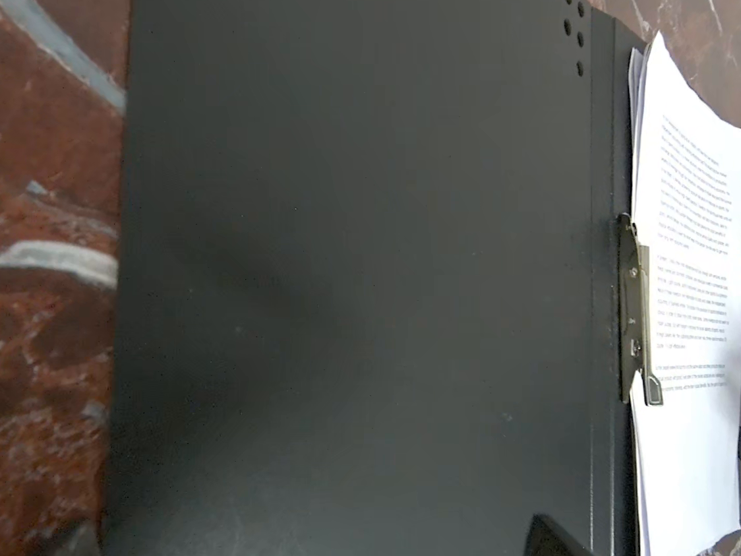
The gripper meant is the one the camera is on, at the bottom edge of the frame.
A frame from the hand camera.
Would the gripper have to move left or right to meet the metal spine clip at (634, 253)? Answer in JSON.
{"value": "right"}
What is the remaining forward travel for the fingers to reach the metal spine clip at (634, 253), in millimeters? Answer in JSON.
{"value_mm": 164}
